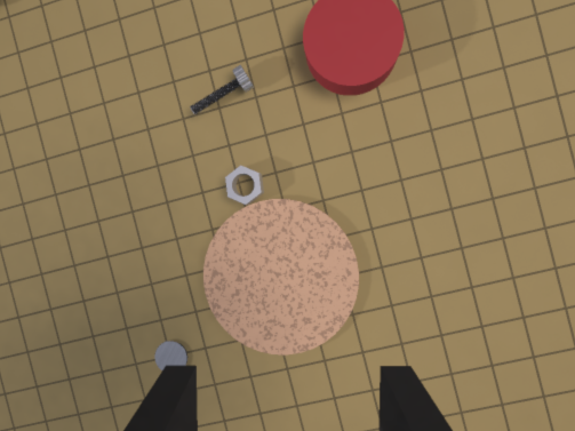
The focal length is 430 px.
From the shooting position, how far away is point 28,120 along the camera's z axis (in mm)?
266

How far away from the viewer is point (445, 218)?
240 millimetres

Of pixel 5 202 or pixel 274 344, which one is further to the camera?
pixel 5 202

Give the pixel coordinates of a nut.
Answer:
(232, 185)

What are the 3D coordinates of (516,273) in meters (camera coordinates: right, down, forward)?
(0.126, 0.032, 0.237)

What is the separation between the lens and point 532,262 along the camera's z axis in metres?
0.24

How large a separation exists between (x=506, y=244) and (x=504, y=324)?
0.146ft

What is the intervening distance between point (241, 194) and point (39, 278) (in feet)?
0.46

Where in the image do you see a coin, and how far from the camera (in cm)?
(170,354), 25.8 cm

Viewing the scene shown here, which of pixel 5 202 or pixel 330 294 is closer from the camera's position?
pixel 330 294

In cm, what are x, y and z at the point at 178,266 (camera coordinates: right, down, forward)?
(-6.5, 3.1, 25.8)

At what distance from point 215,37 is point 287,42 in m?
0.04

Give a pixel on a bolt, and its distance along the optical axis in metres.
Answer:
(224, 90), 0.242 metres

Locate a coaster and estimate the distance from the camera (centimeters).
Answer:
(280, 277), 24.7 centimeters

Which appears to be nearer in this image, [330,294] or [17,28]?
[330,294]

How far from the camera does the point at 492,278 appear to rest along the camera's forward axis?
238mm

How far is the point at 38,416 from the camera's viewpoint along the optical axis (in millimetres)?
271

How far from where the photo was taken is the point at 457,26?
0.24 m

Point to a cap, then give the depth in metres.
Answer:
(352, 42), 0.221 metres

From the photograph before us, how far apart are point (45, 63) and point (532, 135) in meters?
0.29

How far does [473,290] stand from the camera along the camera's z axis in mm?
240

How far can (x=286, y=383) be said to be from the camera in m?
0.25
